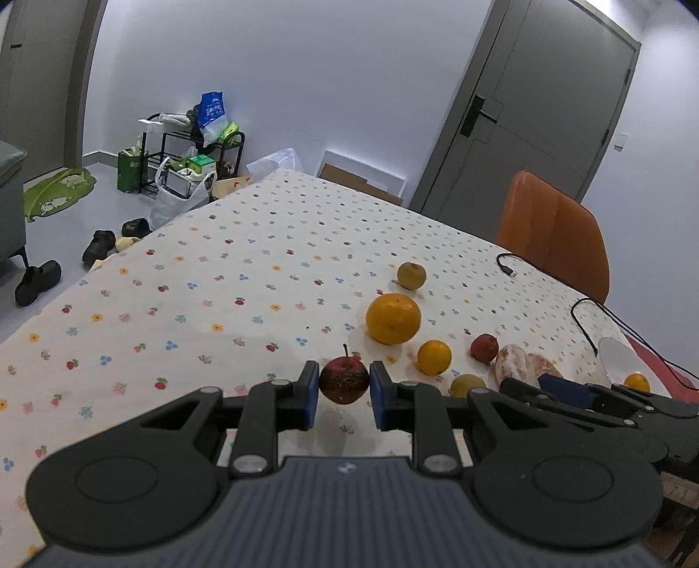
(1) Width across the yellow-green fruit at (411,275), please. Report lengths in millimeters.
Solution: The span of the yellow-green fruit at (411,275) from edge to edge is 28 millimeters.
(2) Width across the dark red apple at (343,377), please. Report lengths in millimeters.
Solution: The span of the dark red apple at (343,377) from edge to edge is 21 millimeters.
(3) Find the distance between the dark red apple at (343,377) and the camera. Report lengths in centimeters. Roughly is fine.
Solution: From where the picture was taken, the dark red apple at (343,377) is about 14 centimeters away.
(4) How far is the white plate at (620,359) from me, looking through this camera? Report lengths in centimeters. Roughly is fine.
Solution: The white plate at (620,359) appears at a camera distance of 31 centimeters.
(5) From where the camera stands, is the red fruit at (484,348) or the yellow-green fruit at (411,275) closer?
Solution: Of the red fruit at (484,348) and the yellow-green fruit at (411,275), the camera is closer to the red fruit.
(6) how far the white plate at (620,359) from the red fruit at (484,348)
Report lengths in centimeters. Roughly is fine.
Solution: As the crow flies, the white plate at (620,359) to the red fruit at (484,348) is 26 centimeters.
